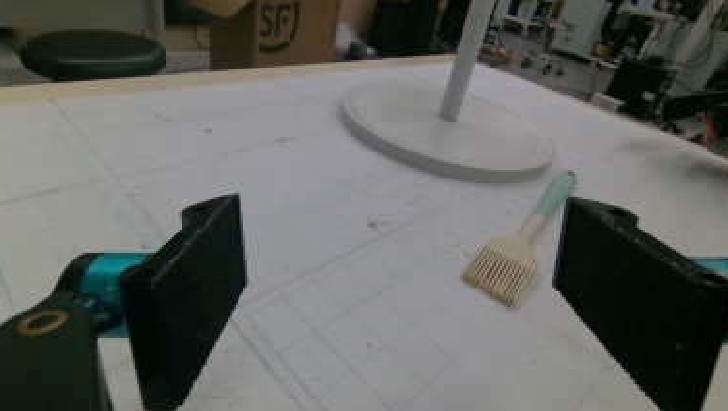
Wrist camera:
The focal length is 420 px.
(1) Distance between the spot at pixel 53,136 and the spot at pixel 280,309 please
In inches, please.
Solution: 8.2 inches
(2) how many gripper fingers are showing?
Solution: two
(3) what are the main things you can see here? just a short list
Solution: a brush, a round white base with a pole, a cardboard box, a black stool
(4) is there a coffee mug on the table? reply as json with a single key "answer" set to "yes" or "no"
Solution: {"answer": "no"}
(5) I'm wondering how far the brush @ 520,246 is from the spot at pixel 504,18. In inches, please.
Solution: 182.4 inches
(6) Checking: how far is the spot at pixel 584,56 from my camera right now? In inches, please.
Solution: 166.3 inches
